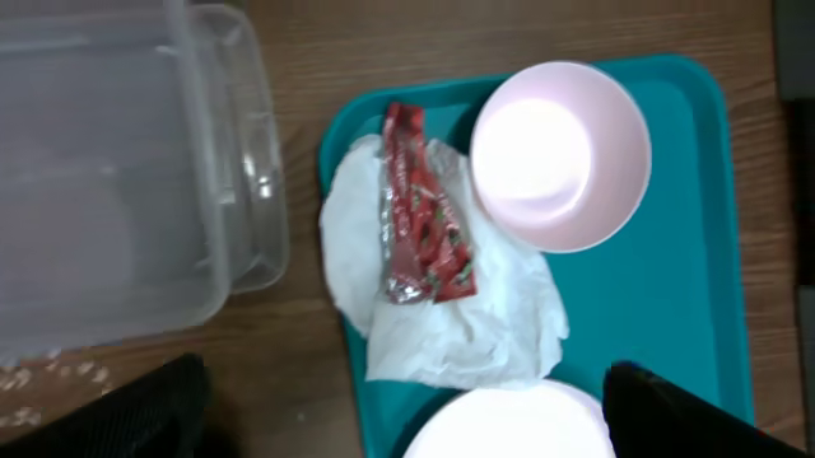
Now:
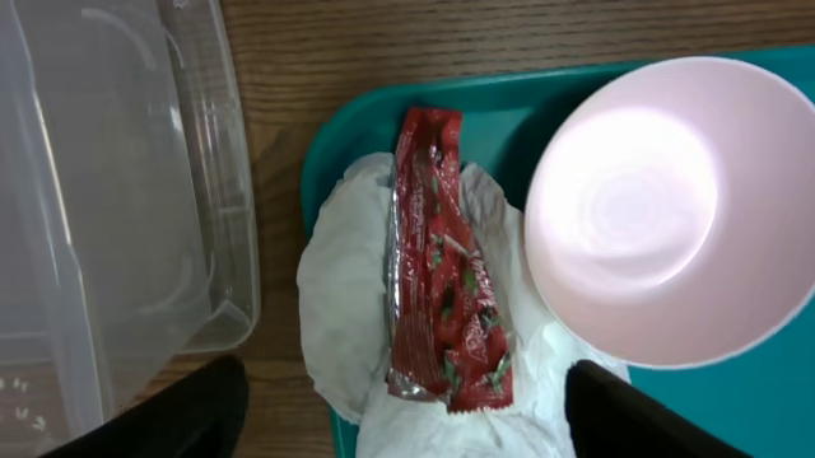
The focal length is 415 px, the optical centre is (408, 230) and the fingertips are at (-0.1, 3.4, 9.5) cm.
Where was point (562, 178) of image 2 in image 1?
[491, 147]
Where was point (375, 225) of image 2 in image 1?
[372, 183]
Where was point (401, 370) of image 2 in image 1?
[399, 280]
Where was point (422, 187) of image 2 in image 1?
[402, 155]
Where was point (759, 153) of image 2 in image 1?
[605, 122]
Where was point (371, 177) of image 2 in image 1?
[367, 150]
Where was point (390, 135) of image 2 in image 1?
[377, 123]
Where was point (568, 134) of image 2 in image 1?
[492, 116]
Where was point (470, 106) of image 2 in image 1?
[428, 103]
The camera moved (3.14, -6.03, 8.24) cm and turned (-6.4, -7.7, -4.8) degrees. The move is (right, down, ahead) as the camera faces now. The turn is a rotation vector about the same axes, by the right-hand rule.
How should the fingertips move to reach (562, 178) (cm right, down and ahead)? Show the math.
In image 1: (491, 147)
Lens distortion: small
Without the rotation = (491, 147) rotated by (6.4, 7.7, 4.8) degrees = (564, 103)
Disparity in y = 103 - 178 = -75 px
Pixels from centre = 103 - 230 = -127 px
Depth = (focal length * move down - pixels from centre * move ahead) / disparity = (415 * (-6.03) - (-127) * 8.24) / (-75) = (-2502.45 - (-1046.48)) / (-75) = -1455.97 / (-75) = 19.4 cm
Right of the camera = (x - centre x) * depth / focal length = (562 - 408) * 19.4 / 415 = 7.2 cm
Down from the camera = (y - centre y) * depth / focal length = (178 - 230) * 19.4 / 415 = -2.4 cm
Offset = (right, down, depth) - fingertips = (7.2, -2.4, 19.4) - (-0.1, 3.4, 9.5) = (7.3, -5.8, 9.9) cm
Is that point where the fingertips would close? no
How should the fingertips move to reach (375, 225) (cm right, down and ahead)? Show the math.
In image 1: (372, 183)
Lens distortion: small
Without the rotation = (372, 183) rotated by (6.4, 7.7, 4.8) degrees = (434, 135)
Disparity in y = 135 - 225 = -90 px
Pixels from centre = 135 - 230 = -95 px
Depth = (focal length * move down - pixels from centre * move ahead) / disparity = (415 * (-6.03) - (-95) * 8.24) / (-90) = (-2502.45 - (-782.8)) / (-90) = -1719.65 / (-90) = 19.1 cm
Right of the camera = (x - centre x) * depth / focal length = (375 - 408) * 19.1 / 415 = -1.5 cm
Down from the camera = (y - centre y) * depth / focal length = (225 - 230) * 19.1 / 415 = -0.2 cm
Offset = (right, down, depth) - fingertips = (-1.5, -0.2, 19.1) - (-0.1, 3.4, 9.5) = (-1.4, -3.6, 9.6) cm
Is that point where the fingertips would close? no
